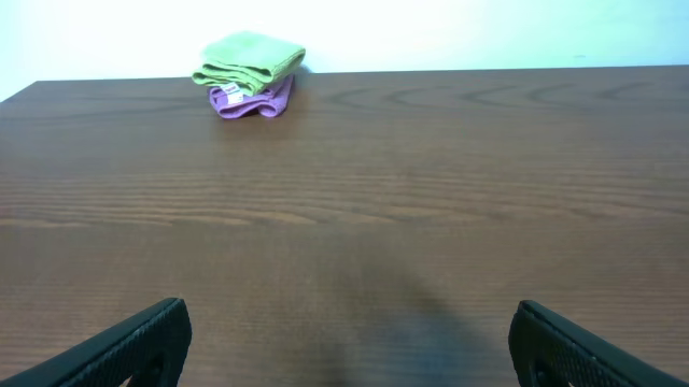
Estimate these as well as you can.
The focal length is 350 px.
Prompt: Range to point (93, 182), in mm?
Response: about 382 mm

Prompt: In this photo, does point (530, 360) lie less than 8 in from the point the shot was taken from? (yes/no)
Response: yes

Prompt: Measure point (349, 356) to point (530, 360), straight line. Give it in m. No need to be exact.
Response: about 0.17 m

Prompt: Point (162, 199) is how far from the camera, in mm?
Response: about 357 mm

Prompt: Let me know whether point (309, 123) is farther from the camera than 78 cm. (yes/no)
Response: no

